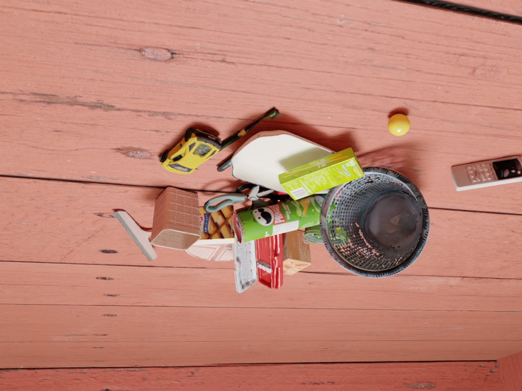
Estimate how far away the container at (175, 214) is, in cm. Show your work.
Edges: (175, 187), (175, 249)
True span parallel to the image plane ≈ 13.8 cm
Span in pixels = 249 - 187 = 62 px
Focal length ≈ 500 px
Distance = focal length · true span / span in pixels = 500 · 13.8 / 62 = 111.3 cm
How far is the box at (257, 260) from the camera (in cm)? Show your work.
Edges: (236, 235), (237, 291)
True span parallel to the image plane ≈ 14.3 cm
Span in pixels = √((237 - 236)² + (291 - 235)²) = 56 px
Distance = focal length · true span / span in pixels = 500 · 14.3 / 56 = 127.7 cm
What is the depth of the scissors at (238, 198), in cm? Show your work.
Edges: (204, 209), (273, 190)
True span parallel to the image plane ≈ 16.1 cm
Span in pixels = √((273 - 204)² + (209 - 190)²) = 72 px
Distance = focal length · true span / span in pixels = 500 · 16.1 / 72 = 111.8 cm
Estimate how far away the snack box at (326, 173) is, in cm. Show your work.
Edges: (283, 188), (357, 160)
True span parallel to the image plane ≈ 15.9 cm
Span in pixels = √((357 - 283)² + (188 - 160)²) = 79 px
Distance = focal length · true span / span in pixels = 500 · 15.9 / 79 = 100.6 cm
